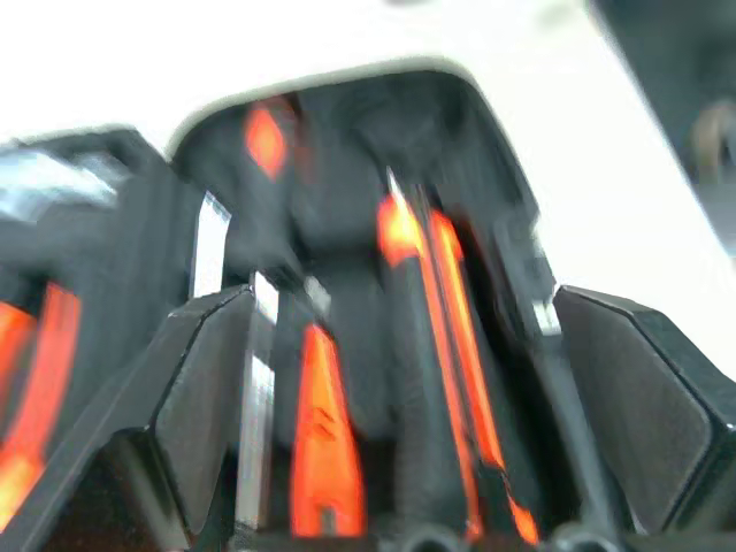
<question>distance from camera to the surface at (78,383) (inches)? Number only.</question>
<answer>5.7</answer>
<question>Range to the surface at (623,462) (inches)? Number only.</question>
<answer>3.0</answer>
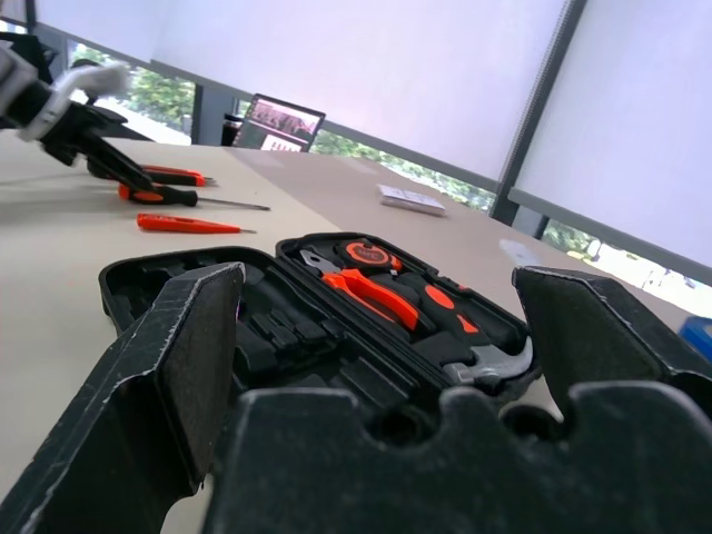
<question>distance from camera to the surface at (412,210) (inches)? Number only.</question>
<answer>32.8</answer>
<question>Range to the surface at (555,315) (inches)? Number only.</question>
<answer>3.3</answer>
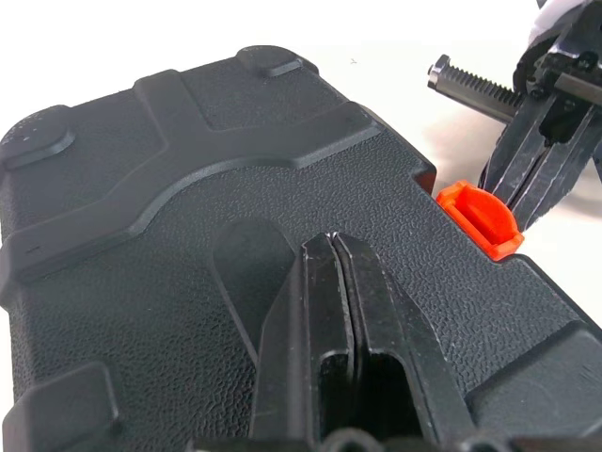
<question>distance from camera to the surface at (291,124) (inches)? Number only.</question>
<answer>5.3</answer>
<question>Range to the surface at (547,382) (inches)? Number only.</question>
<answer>3.2</answer>
